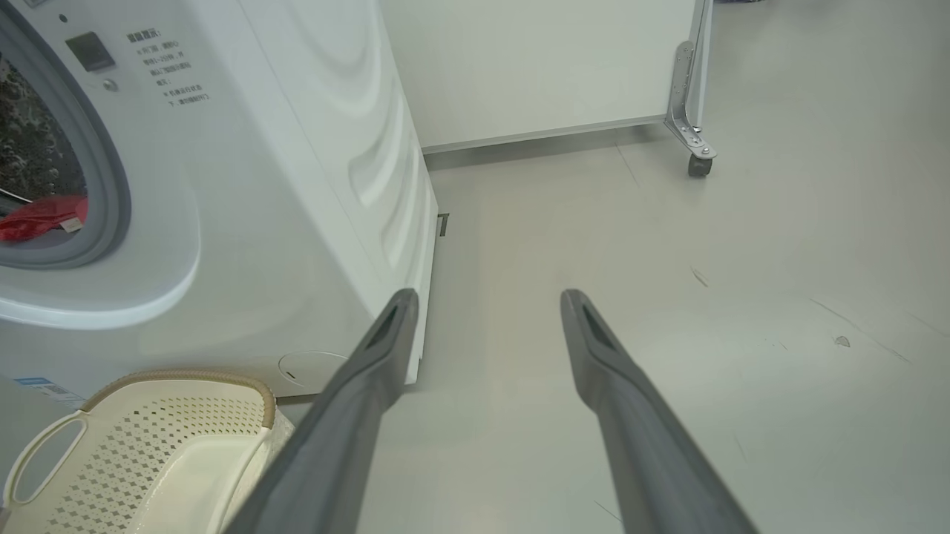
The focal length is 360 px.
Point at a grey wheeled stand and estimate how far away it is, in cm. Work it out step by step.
Pixel: (677, 123)
Edge pixels: (675, 59), (697, 175)
Size in the image = √((697 - 675)² + (175 - 59)²) = 118 px
Physical size ≈ 24.7 cm
Depth = focal length · physical size / size in the image = 360 · 24.7 / 118 = 75.4 cm
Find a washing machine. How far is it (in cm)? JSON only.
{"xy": [209, 110], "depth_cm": 22.9}
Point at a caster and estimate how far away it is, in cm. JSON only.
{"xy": [700, 165], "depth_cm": 71.8}
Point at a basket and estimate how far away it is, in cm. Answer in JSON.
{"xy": [186, 431], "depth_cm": 49.9}
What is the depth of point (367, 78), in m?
0.463
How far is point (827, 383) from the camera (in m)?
0.420
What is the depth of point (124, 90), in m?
0.234
